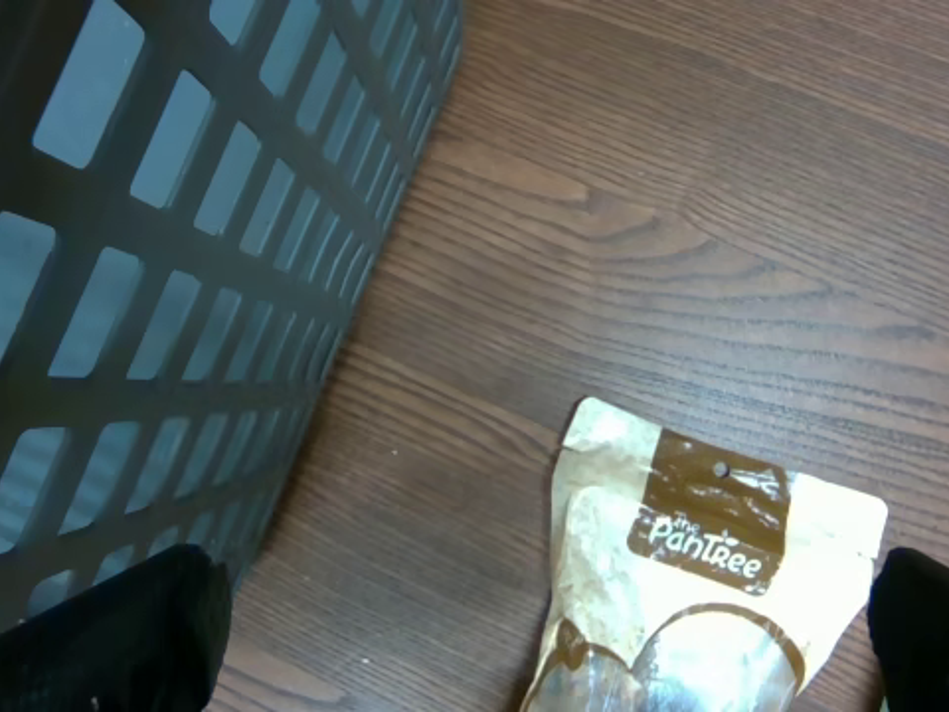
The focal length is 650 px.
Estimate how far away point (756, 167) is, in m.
0.330
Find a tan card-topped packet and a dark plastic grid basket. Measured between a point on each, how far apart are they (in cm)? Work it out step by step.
Tan card-topped packet: at (716, 546), depth ≈ 30.0 cm
Dark plastic grid basket: at (155, 161), depth ≈ 12.9 cm
Gap in the image plane ≈ 20.8 cm
Depth gap = 30.0 - 12.9 = 17.1 cm
Distance = sqrt(gap in the image plane^2 + depth gap^2) = sqrt(20.8^2 + 17.1^2) = 26.9 cm
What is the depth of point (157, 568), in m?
0.084
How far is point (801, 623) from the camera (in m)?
0.300
